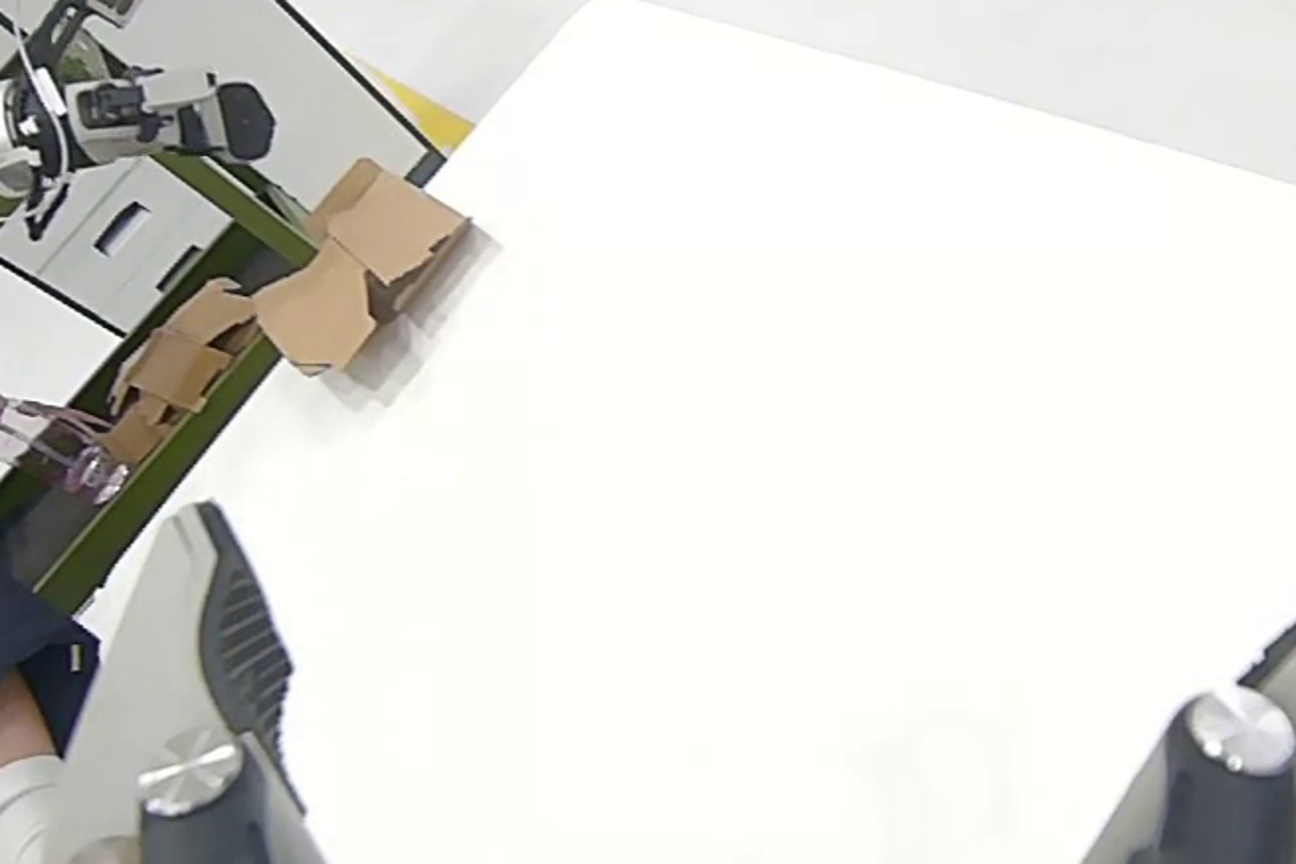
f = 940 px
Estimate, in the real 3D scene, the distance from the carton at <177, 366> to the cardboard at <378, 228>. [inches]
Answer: My estimate is 21.6 inches.
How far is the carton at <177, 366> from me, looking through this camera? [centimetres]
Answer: The depth is 103.2 centimetres.
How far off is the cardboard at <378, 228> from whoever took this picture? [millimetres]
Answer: 643 millimetres, roughly.
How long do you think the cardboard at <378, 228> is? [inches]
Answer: 5.6 inches end to end.
